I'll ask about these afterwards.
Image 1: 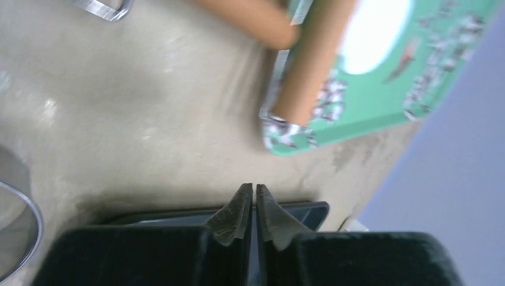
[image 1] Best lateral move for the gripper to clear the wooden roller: left.
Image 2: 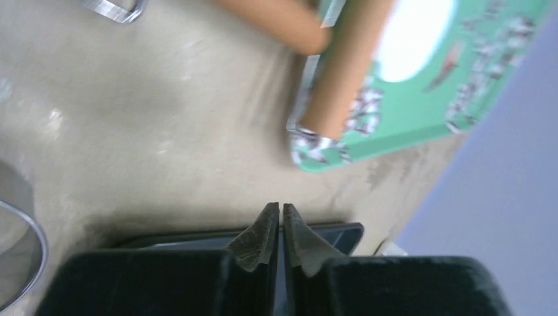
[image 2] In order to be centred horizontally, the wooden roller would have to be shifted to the left.
